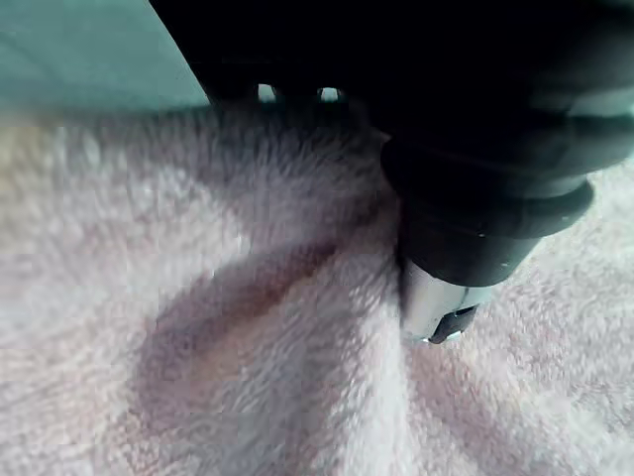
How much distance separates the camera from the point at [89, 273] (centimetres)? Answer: 10 centimetres
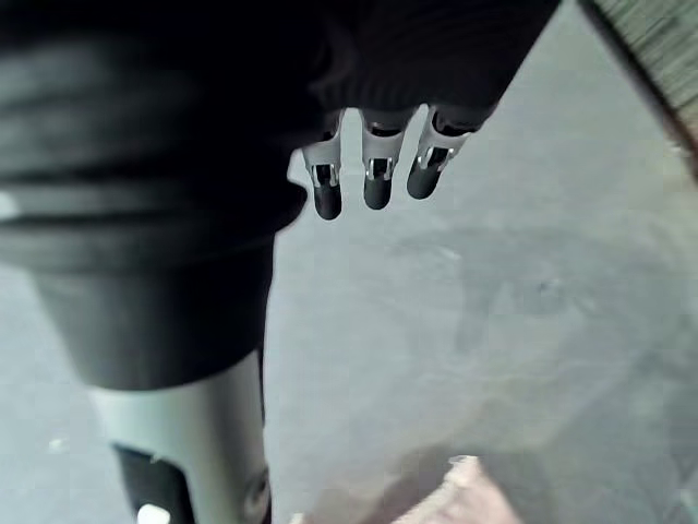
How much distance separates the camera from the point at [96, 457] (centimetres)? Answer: 20 centimetres
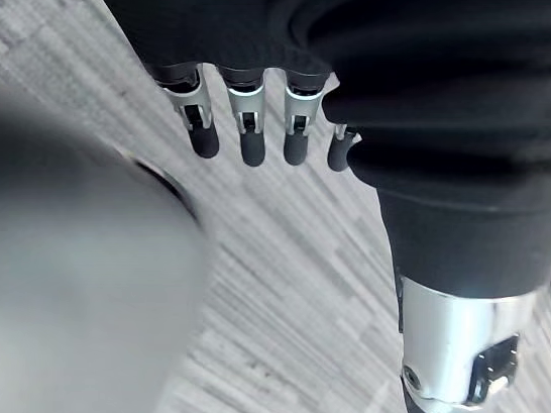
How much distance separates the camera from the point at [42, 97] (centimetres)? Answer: 42 centimetres
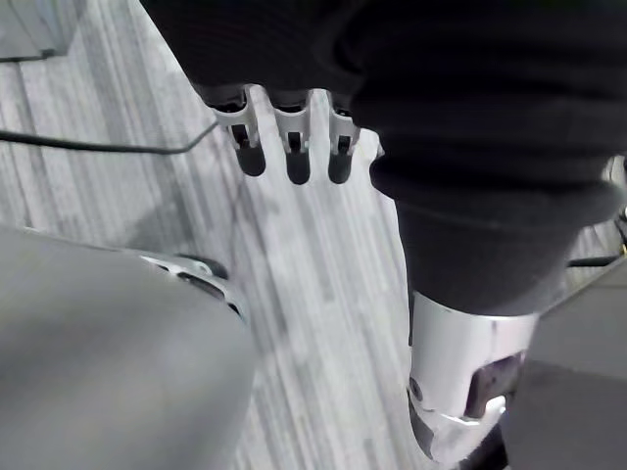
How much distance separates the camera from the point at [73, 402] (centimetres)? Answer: 12 centimetres
